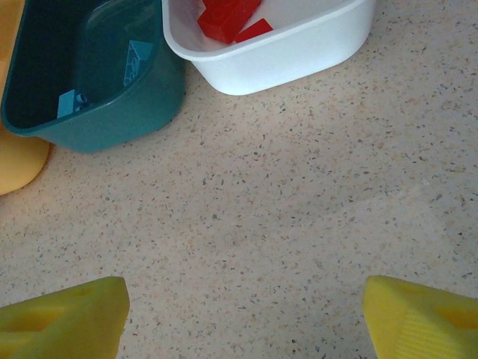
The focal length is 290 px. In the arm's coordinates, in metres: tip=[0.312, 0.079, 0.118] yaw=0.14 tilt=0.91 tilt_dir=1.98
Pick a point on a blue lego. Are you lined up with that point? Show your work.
Blue lego: pixel (72, 101)
Spot straight below the gripper: (298, 299)
Offset right in the image ≈ -0.195 m
Offset up in the image ≈ 0.179 m
Image right, in the arm's axes = (cos(yaw), sin(yaw)) = (cos(0.14), sin(0.14)) = (0.990, 0.140)
Image up, in the arm's axes = (-sin(yaw), cos(yaw)) = (-0.140, 0.990)
Move = offset right × image right + offset up × image up = -0.195 × (0.990, 0.140) + 0.179 × (-0.140, 0.990) = (-0.218, 0.150) m
Target = tip + move = (0.312, 0.079) + (-0.218, 0.150) = (0.094, 0.229) m
Length of the move = √((-0.218)² + 0.150²) = 0.265 m
Lined up (within 0.02 m)? 0.265 ≥ 0.02, so no
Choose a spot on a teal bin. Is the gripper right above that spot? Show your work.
Teal bin: pixel (95, 78)
Spot straight below the gripper: (298, 299)
Offset right in the image ≈ -0.208 m
Offset up in the image ≈ 0.235 m
Image right, in the arm's axes = (cos(yaw), sin(yaw)) = (cos(0.14), sin(0.14)) = (0.990, 0.140)
Image up, in the arm's axes = (-sin(yaw), cos(yaw)) = (-0.140, 0.990)
Move = offset right × image right + offset up × image up = -0.208 × (0.990, 0.140) + 0.235 × (-0.140, 0.990) = (-0.239, 0.204) m
Target = tip + move = (0.312, 0.079) + (-0.239, 0.204) = (0.073, 0.283) m
Length of the move = √((-0.239)² + 0.204²) = 0.314 m
Lined up (within 0.02 m)? 0.314 ≥ 0.02, so no
